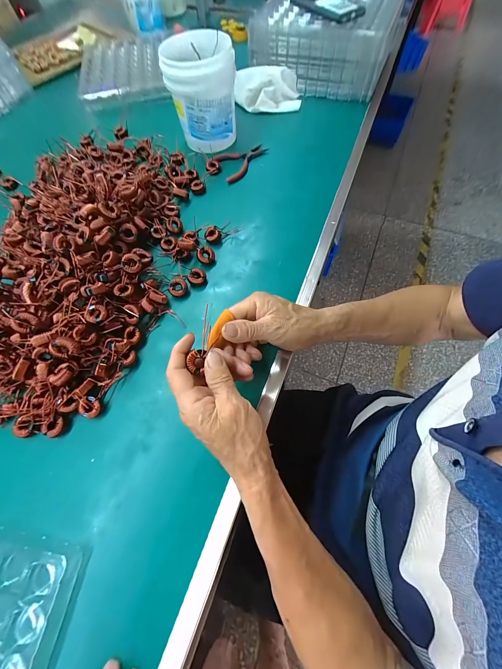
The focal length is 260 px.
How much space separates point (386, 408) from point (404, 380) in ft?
2.441

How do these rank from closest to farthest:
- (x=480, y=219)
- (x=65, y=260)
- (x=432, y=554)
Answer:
1. (x=432, y=554)
2. (x=65, y=260)
3. (x=480, y=219)

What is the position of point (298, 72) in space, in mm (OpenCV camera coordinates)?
(104, -567, 557)

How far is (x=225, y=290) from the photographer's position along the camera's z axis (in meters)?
0.385

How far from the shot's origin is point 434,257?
125.0 cm

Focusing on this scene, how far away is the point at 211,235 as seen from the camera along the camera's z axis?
42.3 cm

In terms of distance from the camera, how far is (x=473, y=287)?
28.9 centimetres

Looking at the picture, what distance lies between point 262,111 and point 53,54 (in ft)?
2.001

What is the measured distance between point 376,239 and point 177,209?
1.206m

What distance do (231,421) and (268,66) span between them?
2.374 ft

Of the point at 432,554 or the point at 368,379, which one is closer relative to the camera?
the point at 432,554

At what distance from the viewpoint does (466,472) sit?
6.25 inches

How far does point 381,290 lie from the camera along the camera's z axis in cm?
120.4

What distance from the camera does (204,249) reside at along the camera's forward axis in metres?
0.397

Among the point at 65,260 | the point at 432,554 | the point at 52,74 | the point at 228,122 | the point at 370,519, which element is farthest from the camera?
the point at 52,74

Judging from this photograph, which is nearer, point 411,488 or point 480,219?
point 411,488

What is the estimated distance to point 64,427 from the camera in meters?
0.309

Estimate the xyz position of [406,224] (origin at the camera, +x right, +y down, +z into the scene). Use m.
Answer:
(0.823, -0.581, 1.366)

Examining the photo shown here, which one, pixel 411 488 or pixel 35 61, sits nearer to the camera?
pixel 411 488

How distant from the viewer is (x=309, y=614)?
20.6 cm

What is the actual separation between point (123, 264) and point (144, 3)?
87.3cm

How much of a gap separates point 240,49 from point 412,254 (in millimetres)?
1079

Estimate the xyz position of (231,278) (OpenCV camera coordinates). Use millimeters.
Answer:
(-30, -85, 393)
